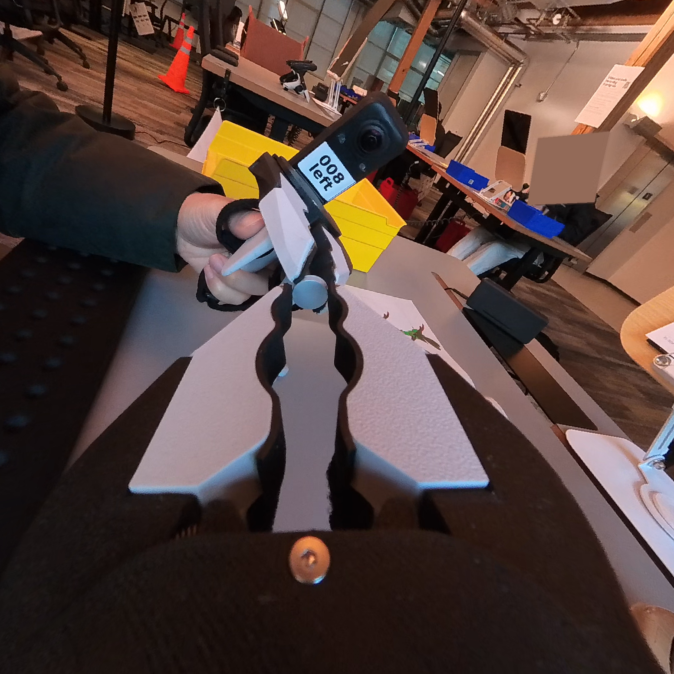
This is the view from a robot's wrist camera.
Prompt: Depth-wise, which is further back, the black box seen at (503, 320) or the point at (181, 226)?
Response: black box seen at (503, 320)

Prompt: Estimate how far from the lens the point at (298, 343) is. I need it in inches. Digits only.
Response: 14.5

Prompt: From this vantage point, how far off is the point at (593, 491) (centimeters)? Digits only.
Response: 40.5

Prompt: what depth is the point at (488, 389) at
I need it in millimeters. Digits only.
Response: 472

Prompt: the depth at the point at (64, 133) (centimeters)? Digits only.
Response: 26.3

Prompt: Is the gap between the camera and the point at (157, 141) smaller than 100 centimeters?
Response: nope

